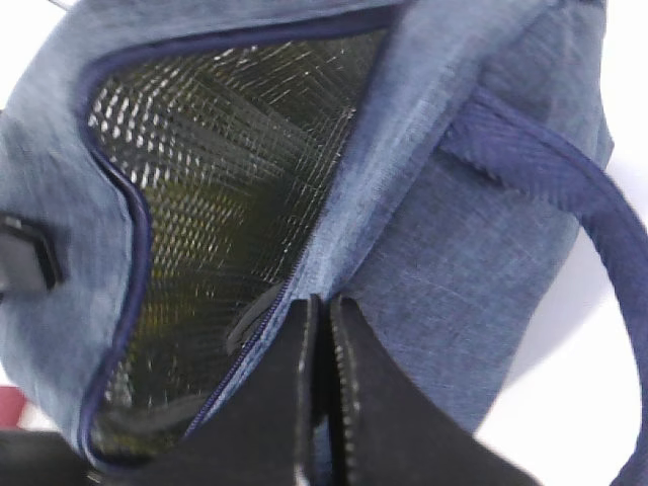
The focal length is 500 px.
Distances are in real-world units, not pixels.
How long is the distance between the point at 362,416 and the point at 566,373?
0.714ft

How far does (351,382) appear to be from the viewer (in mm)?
81

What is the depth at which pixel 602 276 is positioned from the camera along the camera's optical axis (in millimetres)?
248

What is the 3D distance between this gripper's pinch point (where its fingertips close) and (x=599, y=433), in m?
0.184

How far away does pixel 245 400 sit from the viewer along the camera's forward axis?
76mm

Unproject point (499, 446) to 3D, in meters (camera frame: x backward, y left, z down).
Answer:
(-0.266, -0.092, 0.117)

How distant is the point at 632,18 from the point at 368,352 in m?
0.272

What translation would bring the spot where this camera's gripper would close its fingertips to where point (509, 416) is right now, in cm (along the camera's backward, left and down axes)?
(-14.4, -9.8, 7.6)

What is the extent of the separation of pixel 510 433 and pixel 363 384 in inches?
8.68

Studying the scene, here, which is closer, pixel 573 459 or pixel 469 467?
pixel 469 467

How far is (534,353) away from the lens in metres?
0.264

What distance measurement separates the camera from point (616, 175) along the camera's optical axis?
0.839 ft

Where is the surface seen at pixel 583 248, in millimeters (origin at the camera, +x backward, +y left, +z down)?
(-257, -132, 12)

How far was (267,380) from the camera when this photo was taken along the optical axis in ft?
0.266

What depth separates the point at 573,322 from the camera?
0.253 m

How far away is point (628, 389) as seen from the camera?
228 mm

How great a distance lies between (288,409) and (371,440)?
0.046ft

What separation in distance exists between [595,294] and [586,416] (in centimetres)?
5.9

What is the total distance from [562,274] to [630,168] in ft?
0.205

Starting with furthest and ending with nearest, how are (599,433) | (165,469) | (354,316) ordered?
(599,433), (354,316), (165,469)

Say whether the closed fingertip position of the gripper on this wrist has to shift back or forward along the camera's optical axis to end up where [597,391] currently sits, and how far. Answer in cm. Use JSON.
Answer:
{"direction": "forward", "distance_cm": 11.6}

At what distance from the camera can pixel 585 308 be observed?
0.823 ft

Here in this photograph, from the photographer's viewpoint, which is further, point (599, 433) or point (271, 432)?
point (599, 433)

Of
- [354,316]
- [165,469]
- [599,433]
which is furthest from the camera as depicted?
[599,433]

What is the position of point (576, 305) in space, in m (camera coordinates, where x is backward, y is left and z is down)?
(-0.254, -0.127, 0.041)
